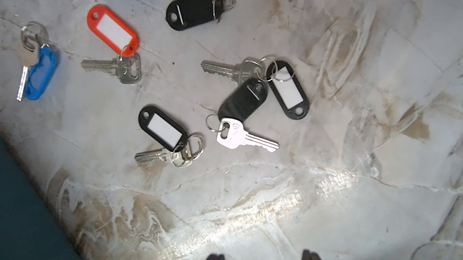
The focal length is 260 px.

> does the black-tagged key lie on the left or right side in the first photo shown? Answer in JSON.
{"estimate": "left"}
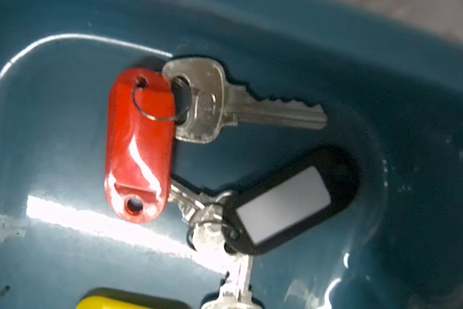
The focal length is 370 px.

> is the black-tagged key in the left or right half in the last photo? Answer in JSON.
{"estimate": "right"}
